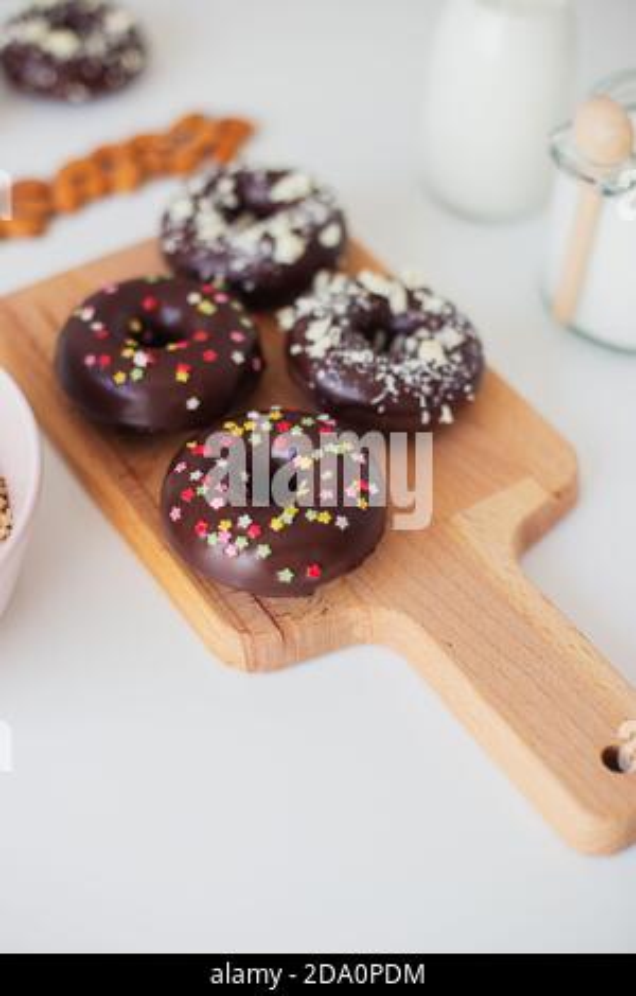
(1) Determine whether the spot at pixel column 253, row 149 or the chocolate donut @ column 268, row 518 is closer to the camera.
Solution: chocolate donut @ column 268, row 518
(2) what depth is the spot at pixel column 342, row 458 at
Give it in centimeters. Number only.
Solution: 74.7
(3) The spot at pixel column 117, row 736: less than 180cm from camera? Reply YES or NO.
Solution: YES
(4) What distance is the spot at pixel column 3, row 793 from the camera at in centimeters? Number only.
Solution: 70.9
